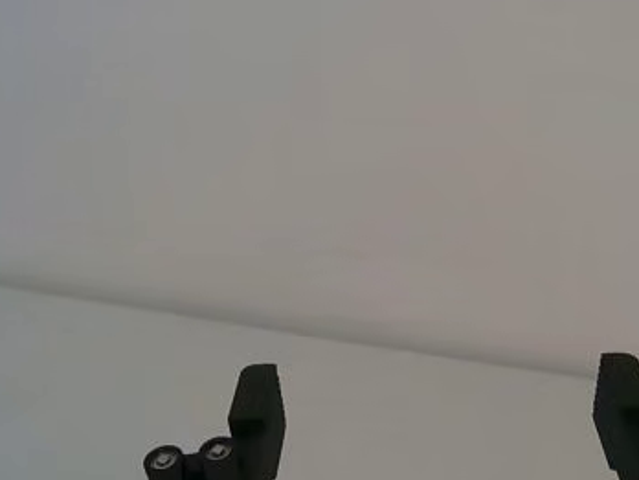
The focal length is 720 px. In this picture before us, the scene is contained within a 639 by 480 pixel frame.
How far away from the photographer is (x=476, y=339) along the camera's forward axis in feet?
1.622

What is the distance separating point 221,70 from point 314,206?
0.102m

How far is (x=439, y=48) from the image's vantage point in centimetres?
41.7

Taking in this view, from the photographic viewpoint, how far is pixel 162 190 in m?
0.520

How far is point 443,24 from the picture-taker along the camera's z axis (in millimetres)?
411

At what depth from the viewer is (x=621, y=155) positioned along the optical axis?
0.408m

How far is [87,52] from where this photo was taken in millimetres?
491

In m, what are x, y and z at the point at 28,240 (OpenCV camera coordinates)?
(-0.218, 0.001, 0.577)

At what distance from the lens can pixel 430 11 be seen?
1.347 feet

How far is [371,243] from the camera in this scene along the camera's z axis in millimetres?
486

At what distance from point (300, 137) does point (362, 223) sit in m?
0.068

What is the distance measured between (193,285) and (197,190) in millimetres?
78

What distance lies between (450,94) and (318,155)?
3.69 inches

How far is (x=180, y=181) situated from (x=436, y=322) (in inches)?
7.86

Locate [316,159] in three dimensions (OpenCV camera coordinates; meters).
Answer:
(-0.001, -0.051, 0.472)

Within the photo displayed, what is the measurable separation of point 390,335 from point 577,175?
0.574ft

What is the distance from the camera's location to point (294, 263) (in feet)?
1.675

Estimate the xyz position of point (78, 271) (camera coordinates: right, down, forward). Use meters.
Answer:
(-0.182, 0.025, 0.576)
